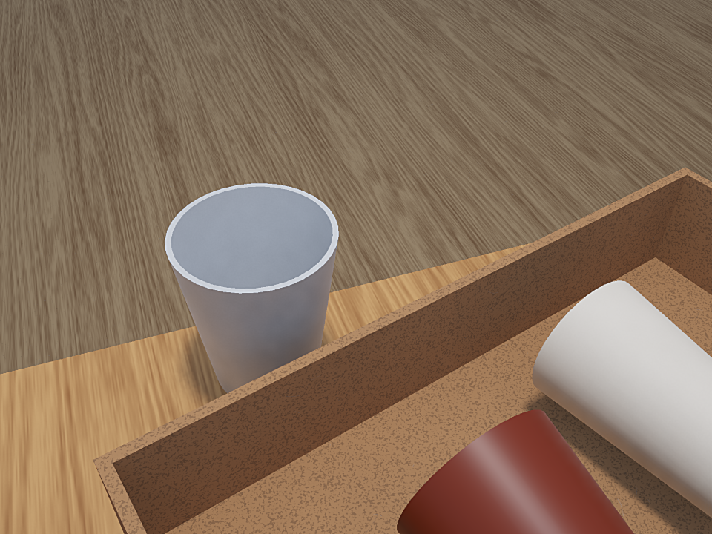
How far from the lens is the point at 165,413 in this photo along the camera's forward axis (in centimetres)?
41.2

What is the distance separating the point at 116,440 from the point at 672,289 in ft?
1.220

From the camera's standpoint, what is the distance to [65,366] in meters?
0.438

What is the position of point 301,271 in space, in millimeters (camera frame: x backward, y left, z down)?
(-425, 33, 2)

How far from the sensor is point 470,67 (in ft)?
7.959

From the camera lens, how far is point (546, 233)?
5.785 feet

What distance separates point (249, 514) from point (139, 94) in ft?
6.927

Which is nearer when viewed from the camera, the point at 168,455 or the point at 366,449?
the point at 168,455

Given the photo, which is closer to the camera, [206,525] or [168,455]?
[168,455]

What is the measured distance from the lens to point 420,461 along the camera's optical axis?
38.7 cm

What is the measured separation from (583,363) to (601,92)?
214.4 cm

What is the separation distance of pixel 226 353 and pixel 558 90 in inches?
84.59

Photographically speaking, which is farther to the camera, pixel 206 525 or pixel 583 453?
pixel 583 453

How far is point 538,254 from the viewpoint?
412mm

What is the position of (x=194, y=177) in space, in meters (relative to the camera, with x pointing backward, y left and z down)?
(-1.925, 0.436, -0.241)

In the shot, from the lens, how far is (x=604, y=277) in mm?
484

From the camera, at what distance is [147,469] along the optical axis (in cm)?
31.8

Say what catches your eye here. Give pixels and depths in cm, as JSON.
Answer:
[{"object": "cup", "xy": [254, 256], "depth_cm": 42.7}]
